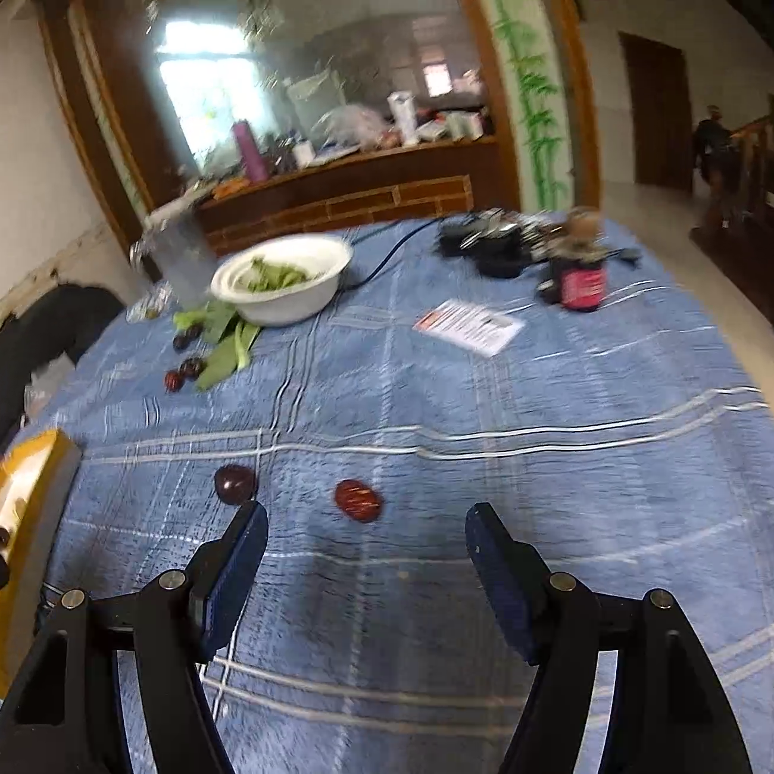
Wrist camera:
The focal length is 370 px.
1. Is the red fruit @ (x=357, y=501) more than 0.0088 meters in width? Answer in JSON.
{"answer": true}
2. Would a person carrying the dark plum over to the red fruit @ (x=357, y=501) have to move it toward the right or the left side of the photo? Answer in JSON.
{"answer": "right"}
